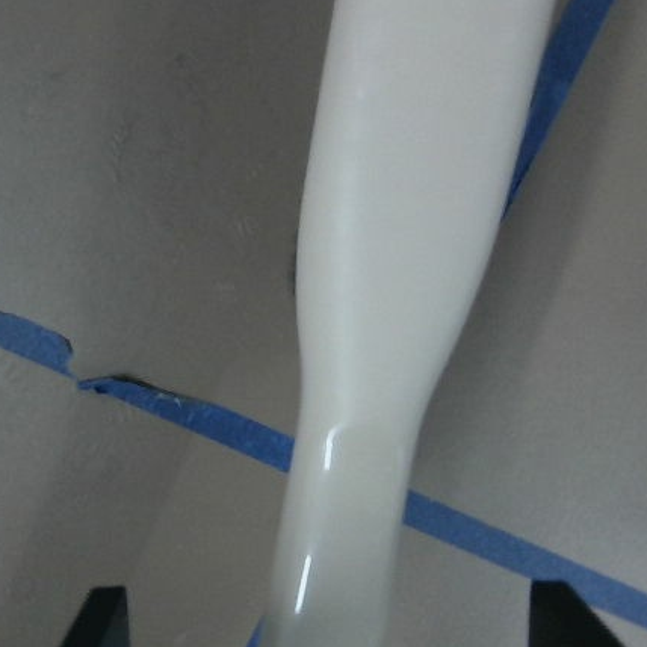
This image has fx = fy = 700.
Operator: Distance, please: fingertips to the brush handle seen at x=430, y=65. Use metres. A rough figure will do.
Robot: 0.12 m
